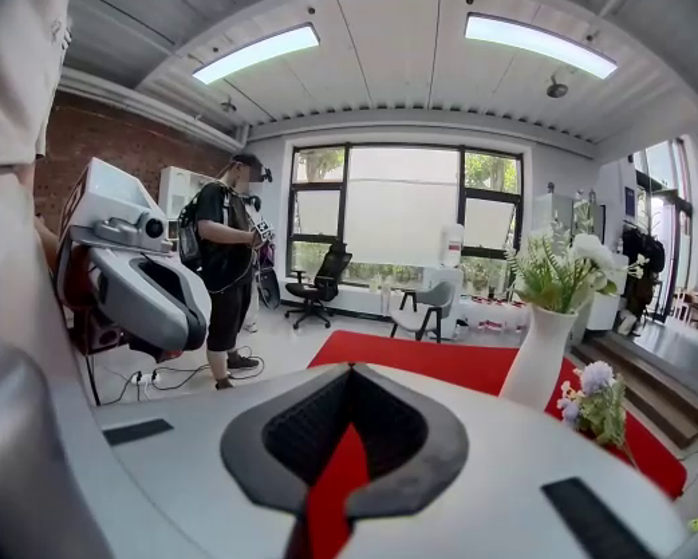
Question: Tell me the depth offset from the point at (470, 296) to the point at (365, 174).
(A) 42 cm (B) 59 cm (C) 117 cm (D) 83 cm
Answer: A

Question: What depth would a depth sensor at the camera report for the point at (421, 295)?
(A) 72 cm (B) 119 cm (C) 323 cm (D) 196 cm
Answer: D

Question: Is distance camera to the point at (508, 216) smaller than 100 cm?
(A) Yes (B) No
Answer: B

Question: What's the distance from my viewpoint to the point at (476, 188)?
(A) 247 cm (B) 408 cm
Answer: A

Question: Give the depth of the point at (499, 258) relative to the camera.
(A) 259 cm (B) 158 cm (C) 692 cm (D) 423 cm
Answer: A

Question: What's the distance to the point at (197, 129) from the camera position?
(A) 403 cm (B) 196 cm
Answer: B

